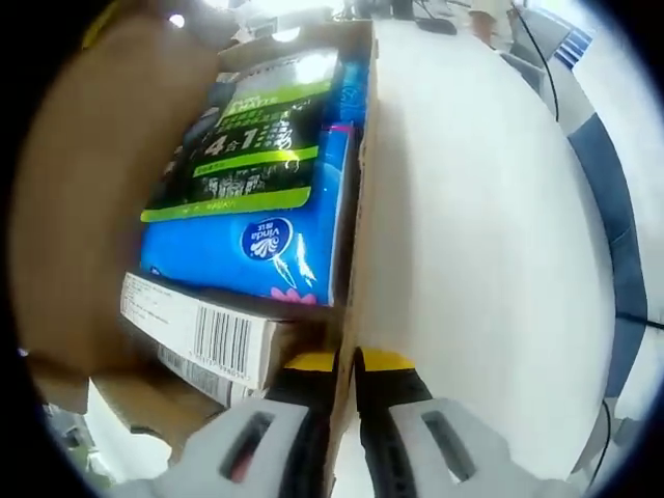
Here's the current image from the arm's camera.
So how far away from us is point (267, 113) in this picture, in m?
0.105
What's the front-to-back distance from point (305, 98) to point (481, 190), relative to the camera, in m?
0.029
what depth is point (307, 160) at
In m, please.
0.088
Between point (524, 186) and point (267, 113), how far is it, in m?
0.200
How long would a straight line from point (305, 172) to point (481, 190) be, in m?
0.128
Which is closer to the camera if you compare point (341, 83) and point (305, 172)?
point (305, 172)
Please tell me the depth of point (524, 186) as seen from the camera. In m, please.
0.130
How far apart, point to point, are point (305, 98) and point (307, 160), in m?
0.055
